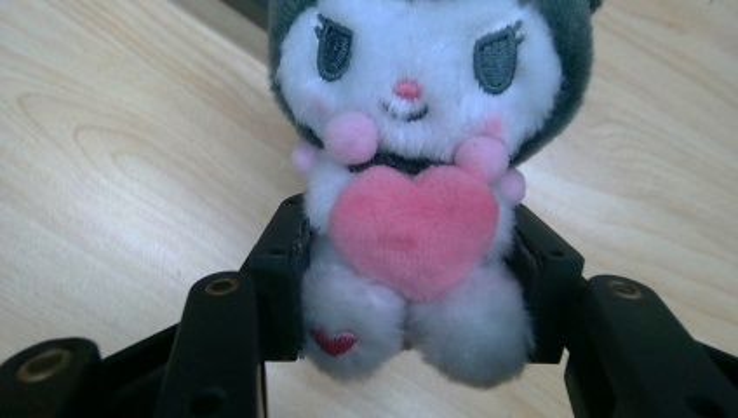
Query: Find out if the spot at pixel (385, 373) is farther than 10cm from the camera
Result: yes
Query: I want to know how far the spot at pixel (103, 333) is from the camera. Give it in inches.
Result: roughly 7.0in
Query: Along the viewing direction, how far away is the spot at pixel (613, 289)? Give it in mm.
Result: roughly 68mm
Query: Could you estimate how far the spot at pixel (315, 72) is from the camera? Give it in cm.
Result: roughly 6.4cm
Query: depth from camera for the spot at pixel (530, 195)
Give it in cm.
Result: roughly 20.0cm
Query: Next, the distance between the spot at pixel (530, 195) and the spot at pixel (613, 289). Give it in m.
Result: roughly 0.139m
